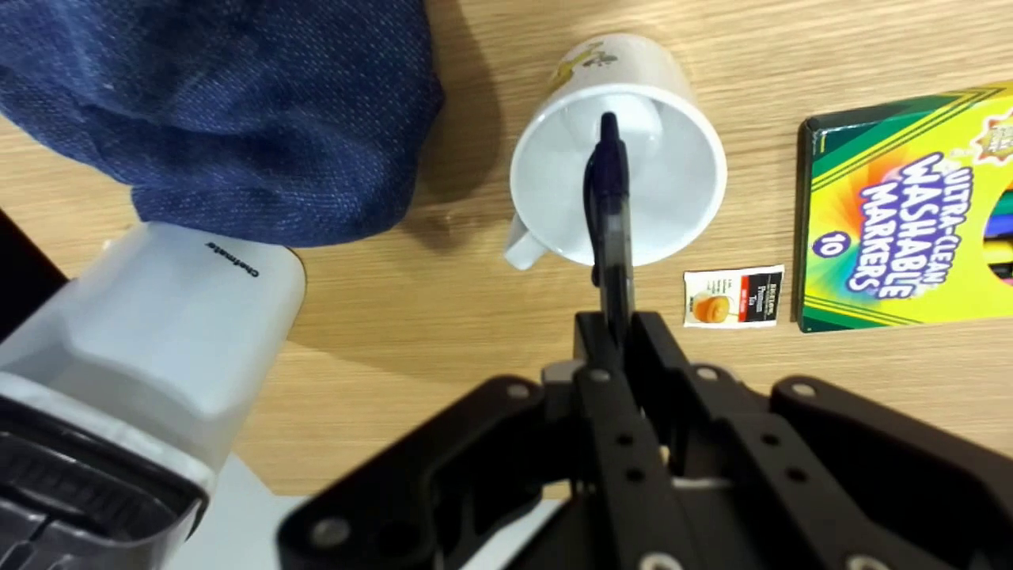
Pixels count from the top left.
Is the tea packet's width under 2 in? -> no
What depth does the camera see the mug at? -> around 10.4 in
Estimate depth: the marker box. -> around 13.4 in
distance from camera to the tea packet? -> around 16.1 in
